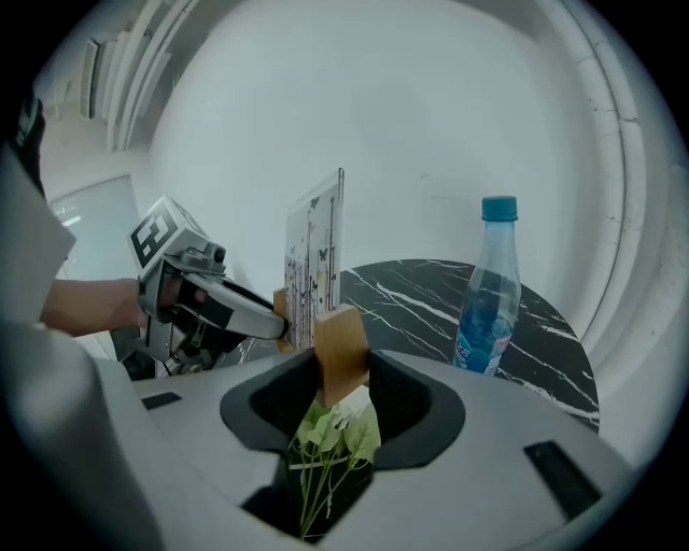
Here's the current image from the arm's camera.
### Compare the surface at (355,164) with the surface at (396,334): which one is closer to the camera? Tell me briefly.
Looks like the surface at (396,334).

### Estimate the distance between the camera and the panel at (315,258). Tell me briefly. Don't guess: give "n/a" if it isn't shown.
Close to 11.4 centimetres.

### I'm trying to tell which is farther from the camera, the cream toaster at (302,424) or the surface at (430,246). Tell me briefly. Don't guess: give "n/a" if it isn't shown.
n/a

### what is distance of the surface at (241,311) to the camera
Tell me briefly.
It's 12.1 centimetres away.

